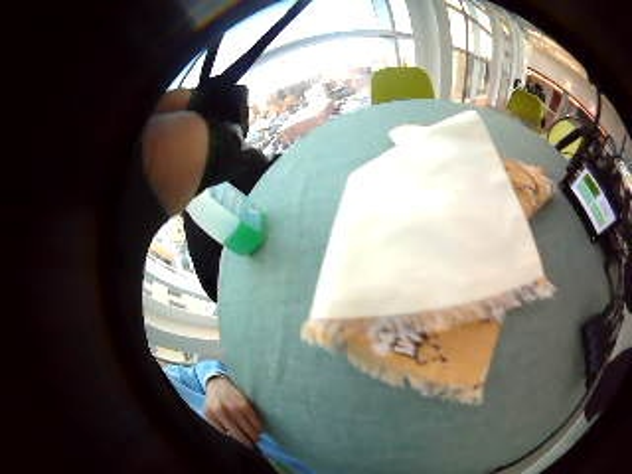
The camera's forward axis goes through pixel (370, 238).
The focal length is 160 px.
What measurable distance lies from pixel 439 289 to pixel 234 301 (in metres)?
0.31

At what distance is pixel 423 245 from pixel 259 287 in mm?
224

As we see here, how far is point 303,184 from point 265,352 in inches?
10.69

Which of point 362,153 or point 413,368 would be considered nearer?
point 413,368

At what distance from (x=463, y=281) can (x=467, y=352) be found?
71 millimetres

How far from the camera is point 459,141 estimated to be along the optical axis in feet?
0.47

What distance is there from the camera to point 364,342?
0.12 m

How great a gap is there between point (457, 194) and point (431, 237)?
0.05 metres

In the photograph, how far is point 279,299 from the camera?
0.561ft

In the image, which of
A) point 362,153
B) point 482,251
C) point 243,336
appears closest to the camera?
point 482,251

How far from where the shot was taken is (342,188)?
0.726 ft

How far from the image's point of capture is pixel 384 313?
111mm

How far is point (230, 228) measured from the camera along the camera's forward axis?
0.610 ft

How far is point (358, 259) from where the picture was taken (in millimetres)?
131

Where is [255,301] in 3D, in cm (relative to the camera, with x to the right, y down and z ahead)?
(-16.5, 9.0, 18.4)

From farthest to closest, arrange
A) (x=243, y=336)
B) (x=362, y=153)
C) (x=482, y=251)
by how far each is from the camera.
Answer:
(x=362, y=153) → (x=243, y=336) → (x=482, y=251)

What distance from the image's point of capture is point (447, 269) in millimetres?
104

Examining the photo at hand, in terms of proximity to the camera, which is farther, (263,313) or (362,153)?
(362,153)

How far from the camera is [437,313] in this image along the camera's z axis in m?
0.10

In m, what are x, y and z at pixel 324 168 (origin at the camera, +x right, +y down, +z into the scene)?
(-0.081, -0.125, 0.265)

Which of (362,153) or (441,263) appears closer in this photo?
(441,263)

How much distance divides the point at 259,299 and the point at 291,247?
0.294 ft

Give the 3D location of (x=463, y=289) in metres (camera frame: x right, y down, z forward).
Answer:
(0.065, 0.035, 0.098)
